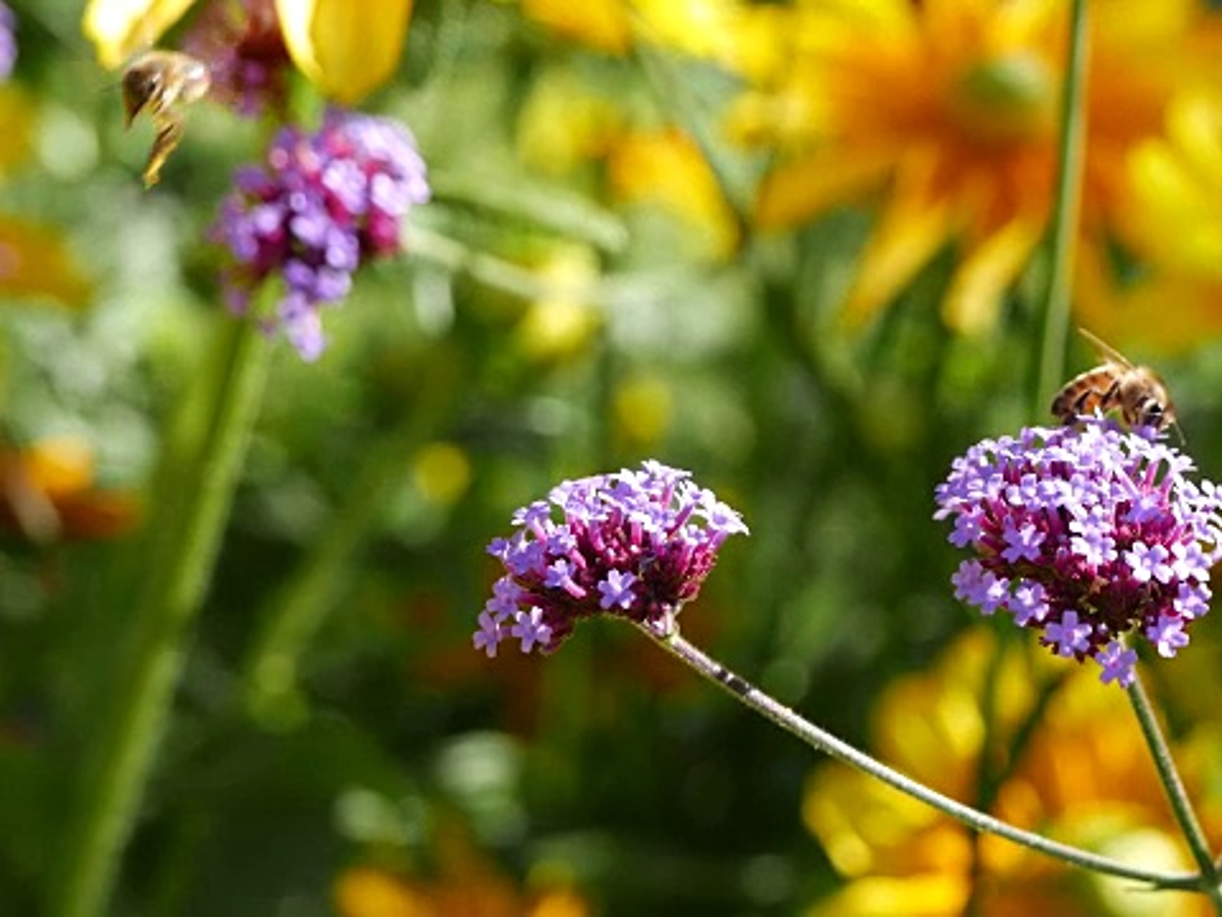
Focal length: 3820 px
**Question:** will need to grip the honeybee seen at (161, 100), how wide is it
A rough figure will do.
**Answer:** 1 centimetre

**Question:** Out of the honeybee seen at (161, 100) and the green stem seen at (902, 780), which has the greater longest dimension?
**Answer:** the green stem

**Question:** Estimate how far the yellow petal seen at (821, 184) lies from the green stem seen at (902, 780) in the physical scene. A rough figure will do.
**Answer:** 30 centimetres

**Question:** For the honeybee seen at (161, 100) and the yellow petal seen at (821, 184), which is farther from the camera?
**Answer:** the yellow petal

